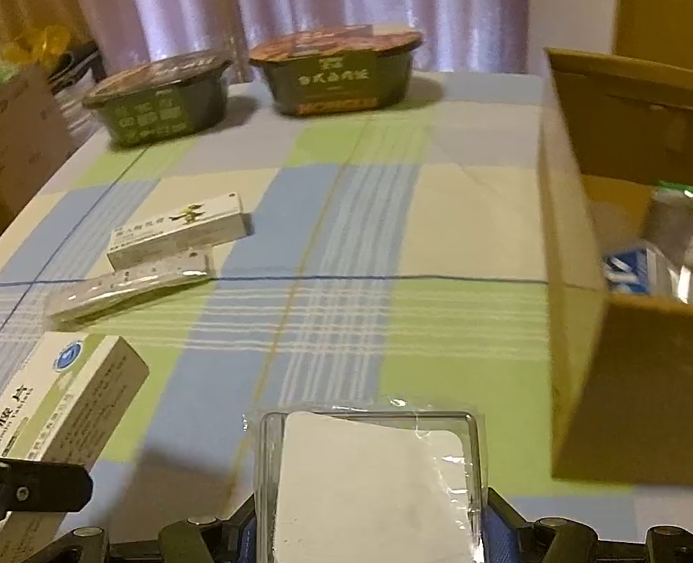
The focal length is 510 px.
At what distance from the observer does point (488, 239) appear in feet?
1.34

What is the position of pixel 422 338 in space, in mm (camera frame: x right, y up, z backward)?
(50, -37, -338)

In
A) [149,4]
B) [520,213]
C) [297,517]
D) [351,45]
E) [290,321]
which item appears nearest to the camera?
[297,517]

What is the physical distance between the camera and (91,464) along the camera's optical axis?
190 millimetres

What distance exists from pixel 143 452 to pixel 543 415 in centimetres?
24.4

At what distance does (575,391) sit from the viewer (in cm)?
20.8

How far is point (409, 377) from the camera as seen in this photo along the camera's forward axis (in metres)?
0.31

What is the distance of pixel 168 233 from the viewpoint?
0.43 meters

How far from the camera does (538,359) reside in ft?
1.02

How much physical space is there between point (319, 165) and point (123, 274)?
226 mm

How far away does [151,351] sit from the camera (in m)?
0.36

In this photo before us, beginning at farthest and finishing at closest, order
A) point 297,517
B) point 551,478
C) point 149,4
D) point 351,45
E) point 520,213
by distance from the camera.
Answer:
point 149,4 > point 351,45 > point 520,213 > point 551,478 > point 297,517

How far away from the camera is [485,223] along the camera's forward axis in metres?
0.42

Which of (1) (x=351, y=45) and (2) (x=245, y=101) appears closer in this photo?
(1) (x=351, y=45)

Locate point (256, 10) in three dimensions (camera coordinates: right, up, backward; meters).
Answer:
(-0.278, 0.839, -1.438)

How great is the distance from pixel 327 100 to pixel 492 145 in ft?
0.68

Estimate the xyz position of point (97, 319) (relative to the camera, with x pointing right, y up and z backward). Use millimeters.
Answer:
(-207, -25, -401)

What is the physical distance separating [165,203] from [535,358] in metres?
0.40

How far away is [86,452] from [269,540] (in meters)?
0.12

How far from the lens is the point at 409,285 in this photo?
37.9 centimetres

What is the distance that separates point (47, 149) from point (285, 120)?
1029 mm

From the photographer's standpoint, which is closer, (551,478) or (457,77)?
(551,478)

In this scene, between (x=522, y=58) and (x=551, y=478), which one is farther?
(x=522, y=58)
